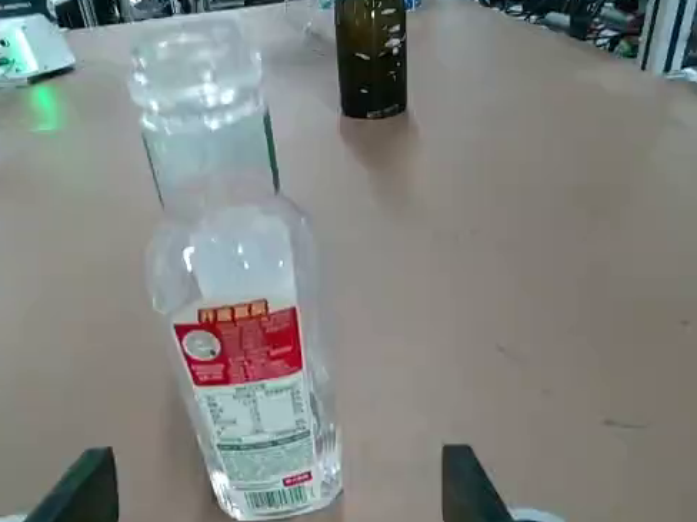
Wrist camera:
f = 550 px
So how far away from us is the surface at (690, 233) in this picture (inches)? 16.6
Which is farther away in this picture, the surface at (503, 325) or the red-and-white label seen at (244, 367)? surface at (503, 325)
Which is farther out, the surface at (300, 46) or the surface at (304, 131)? surface at (300, 46)
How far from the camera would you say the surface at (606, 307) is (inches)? 13.9
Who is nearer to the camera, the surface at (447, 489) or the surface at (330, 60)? surface at (447, 489)
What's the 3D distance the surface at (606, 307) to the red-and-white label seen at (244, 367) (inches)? 10.0
